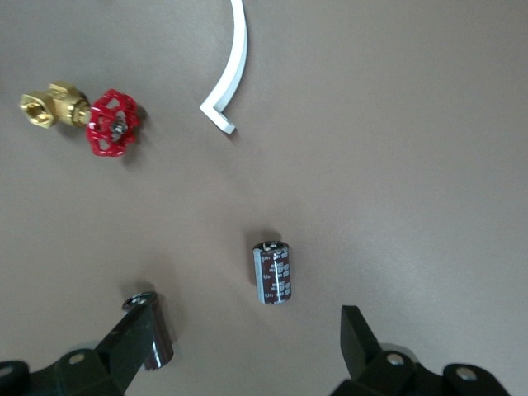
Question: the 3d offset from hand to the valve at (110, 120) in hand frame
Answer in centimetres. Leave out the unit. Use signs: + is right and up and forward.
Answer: (-10.1, 11.4, 7.3)

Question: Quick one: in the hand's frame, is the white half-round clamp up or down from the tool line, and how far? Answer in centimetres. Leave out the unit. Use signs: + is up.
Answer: 13.9

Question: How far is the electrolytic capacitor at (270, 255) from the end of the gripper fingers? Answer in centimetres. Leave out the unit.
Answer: 9.6

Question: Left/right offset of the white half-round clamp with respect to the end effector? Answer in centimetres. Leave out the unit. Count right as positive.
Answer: -2.1

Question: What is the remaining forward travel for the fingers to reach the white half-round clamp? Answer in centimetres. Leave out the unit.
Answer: 9.0

